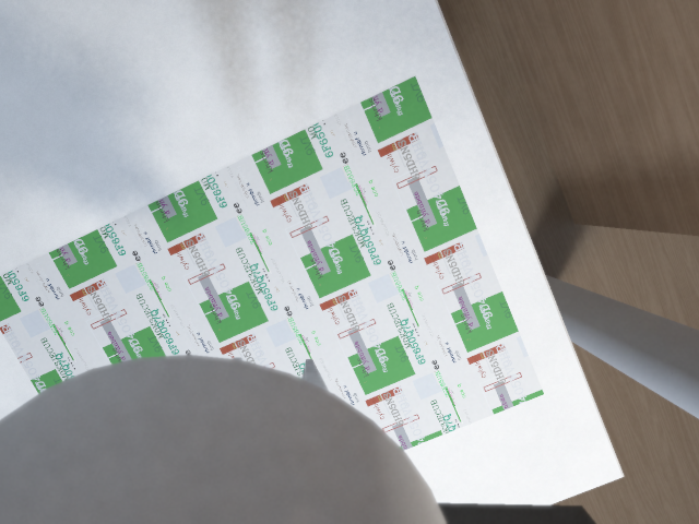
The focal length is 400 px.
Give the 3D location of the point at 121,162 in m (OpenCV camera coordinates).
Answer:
(-0.135, -0.059, 0.228)

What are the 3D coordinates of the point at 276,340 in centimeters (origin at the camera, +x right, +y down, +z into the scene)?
(-4.6, 4.9, 24.7)

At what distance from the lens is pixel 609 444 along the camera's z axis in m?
0.263

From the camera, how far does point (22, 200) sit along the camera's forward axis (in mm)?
230

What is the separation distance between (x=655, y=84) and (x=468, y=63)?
361 millimetres

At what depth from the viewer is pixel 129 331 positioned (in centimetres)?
24.4

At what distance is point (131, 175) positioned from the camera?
0.754ft

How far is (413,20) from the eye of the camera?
221 millimetres

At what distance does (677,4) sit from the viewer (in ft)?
1.493

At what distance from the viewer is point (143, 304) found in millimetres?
241

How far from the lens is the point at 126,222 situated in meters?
0.234

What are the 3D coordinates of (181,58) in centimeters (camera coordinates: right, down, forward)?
(-9.6, -11.5, 22.1)

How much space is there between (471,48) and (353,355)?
2.526ft

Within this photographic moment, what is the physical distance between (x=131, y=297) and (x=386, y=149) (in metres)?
0.180

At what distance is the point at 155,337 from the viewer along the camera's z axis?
0.245 m

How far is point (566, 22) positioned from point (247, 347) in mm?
692

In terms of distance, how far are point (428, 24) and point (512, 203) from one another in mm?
112
